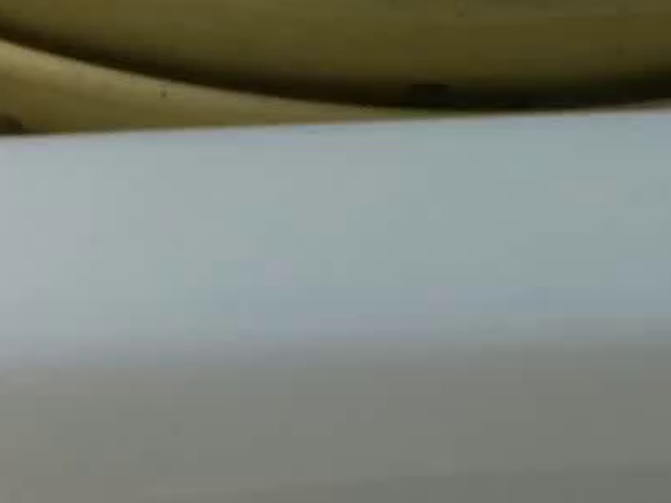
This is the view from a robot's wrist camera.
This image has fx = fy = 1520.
camera depth of point <369, 34>: 17.5 cm
point <230, 71> compared to point <149, 463>, nearer: point <149, 463>
camera-to-point <115, 282> distance: 13.1 cm
point <349, 189> depth value: 13.5 cm
point <136, 248> range from camera: 13.3 cm
point <621, 178> z distance from camera: 13.2 cm
point <115, 282> ↔ point <149, 463> distance: 1.7 cm
